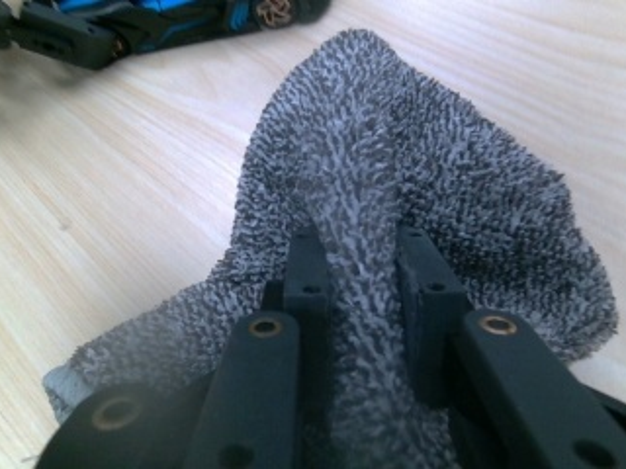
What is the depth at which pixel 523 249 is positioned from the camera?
0.099m

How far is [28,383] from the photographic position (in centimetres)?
15.6

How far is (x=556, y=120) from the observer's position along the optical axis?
0.166 m

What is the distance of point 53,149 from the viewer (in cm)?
20.7

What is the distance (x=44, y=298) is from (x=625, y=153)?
0.231 meters

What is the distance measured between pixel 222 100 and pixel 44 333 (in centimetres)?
12.4

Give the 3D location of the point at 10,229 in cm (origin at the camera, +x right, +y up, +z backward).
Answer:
(-13.4, 0.2, -18.9)

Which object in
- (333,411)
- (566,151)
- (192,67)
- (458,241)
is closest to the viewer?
(333,411)

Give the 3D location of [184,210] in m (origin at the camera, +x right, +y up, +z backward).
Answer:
(-0.053, 0.010, -0.178)

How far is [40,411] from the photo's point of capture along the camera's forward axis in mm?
151

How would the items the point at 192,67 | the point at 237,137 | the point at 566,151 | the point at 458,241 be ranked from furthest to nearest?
the point at 192,67 > the point at 237,137 > the point at 566,151 > the point at 458,241

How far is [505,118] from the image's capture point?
17.1 centimetres

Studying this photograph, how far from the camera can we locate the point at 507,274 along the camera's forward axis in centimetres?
9.9

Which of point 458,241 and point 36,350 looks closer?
point 458,241

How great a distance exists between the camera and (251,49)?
214 mm

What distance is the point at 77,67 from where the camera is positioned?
0.759 ft

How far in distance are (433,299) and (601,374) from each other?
9.1 centimetres

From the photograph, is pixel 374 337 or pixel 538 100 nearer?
pixel 374 337

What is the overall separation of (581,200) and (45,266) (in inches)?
8.30

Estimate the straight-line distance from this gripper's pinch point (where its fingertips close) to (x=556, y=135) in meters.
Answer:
0.108

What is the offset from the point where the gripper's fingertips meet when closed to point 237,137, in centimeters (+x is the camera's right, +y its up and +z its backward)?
(-4.4, 5.0, -7.8)

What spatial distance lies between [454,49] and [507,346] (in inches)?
6.60

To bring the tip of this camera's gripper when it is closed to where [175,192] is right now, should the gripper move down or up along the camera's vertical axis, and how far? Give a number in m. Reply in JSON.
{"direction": "up", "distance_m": 0.024}

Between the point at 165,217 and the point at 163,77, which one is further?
the point at 163,77

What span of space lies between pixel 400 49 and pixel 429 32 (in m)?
0.017

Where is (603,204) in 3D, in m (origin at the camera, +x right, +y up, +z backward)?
(0.103, 0.011, -0.149)

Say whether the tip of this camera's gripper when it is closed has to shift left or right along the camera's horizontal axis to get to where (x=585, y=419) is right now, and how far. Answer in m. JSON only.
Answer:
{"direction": "right", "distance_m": 0.021}
